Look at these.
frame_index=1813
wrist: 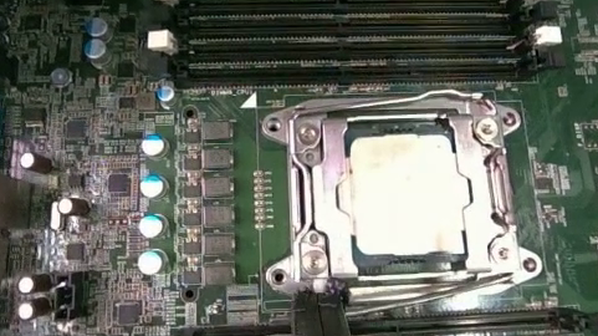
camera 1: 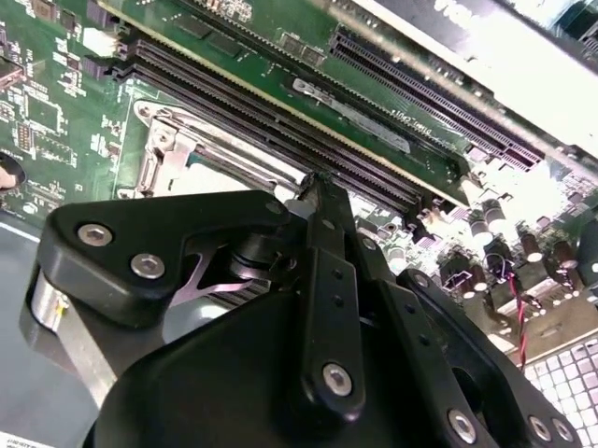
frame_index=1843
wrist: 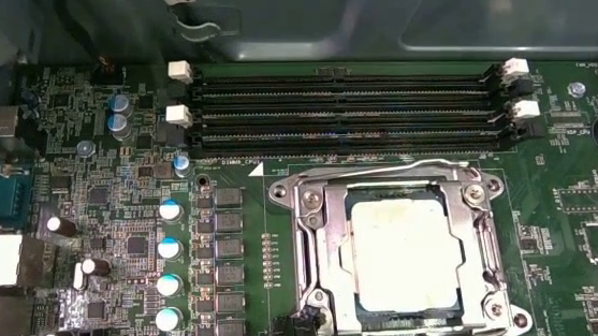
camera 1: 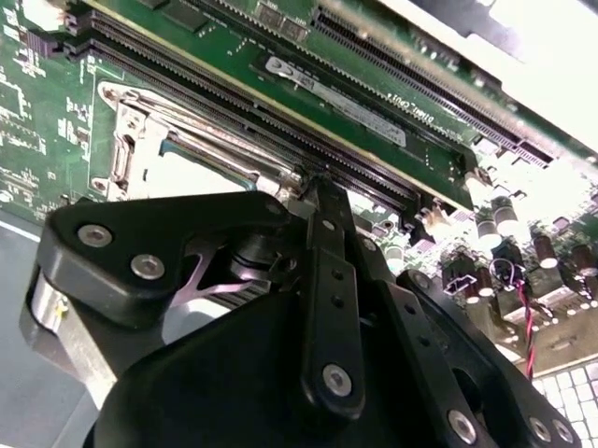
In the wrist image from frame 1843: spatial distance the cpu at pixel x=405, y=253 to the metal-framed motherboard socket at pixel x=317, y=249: 1.4 inches
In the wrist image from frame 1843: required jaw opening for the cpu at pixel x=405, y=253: 1.8 inches
